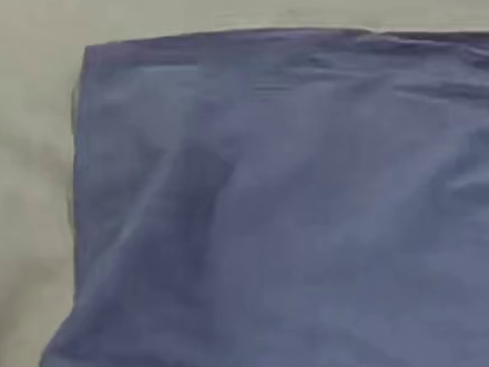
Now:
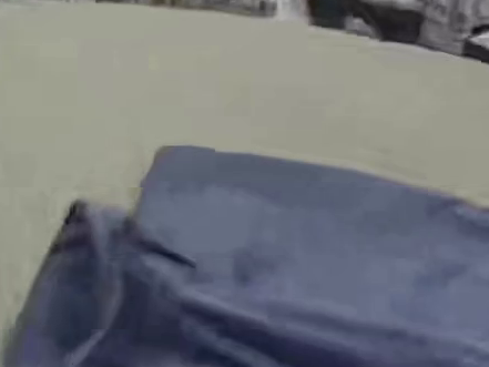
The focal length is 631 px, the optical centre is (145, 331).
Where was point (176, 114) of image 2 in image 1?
[90, 22]
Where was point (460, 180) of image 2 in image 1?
[359, 16]
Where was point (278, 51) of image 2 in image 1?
out of view
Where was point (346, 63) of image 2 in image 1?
out of view
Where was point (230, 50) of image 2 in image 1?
out of view
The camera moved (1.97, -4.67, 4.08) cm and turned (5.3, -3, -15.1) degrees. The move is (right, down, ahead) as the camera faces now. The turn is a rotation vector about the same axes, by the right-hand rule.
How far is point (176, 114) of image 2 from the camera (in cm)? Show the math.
Match in image 1: (90, 22)
Lens distortion: too large to triangulate
Estimated depth ~ 49.0 cm
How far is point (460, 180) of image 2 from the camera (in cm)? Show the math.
Match in image 1: (359, 16)
Lens distortion: too large to triangulate
Estimated depth ~ 43.4 cm
